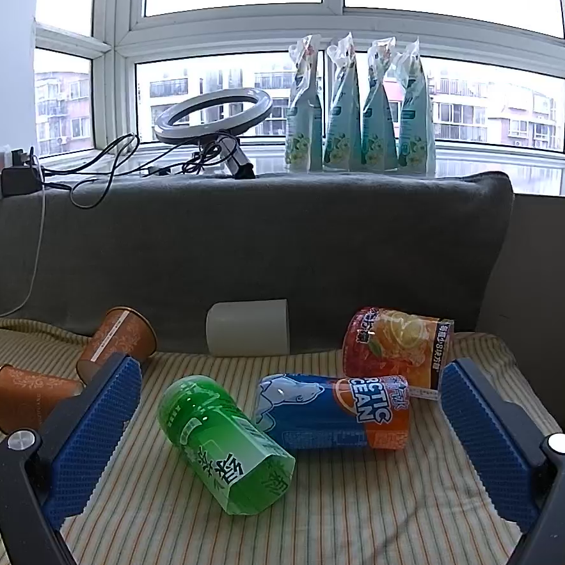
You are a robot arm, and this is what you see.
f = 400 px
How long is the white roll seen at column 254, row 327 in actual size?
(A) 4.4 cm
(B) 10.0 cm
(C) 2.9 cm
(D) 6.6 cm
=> B
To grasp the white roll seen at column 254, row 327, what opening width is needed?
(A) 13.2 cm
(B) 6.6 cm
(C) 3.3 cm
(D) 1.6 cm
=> B
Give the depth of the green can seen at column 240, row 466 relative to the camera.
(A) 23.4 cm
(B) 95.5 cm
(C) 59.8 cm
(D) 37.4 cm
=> A
